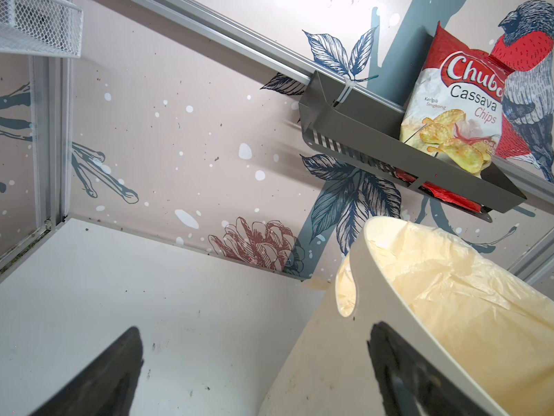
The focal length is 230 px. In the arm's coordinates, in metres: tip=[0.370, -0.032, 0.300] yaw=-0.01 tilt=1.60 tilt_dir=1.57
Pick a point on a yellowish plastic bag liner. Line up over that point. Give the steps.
Yellowish plastic bag liner: pixel (516, 341)
Spot straight below the gripper: below the picture
Gap right in the picture ~ 0.320 m
Gap up in the picture ~ 0.104 m
Picture right, in the arm's axes = (cos(yaw), sin(yaw)) = (cos(-0.01), sin(-0.01)) = (1.000, -0.010)
Picture up, in the arm's axes = (-sin(yaw), cos(yaw)) = (0.010, 1.000)
Move = gap right * picture right + gap up * picture up = 0.320 * (1.000, -0.010) + 0.104 * (0.010, 1.000) = (0.321, 0.101) m
Goal = tip + move = (0.370, -0.032) + (0.321, 0.101) = (0.691, 0.069) m
Length of the move = sqrt(0.321**2 + 0.101**2) = 0.337 m
Lined up to begin with (within 0.02 m)? 0.337 >= 0.02, so no
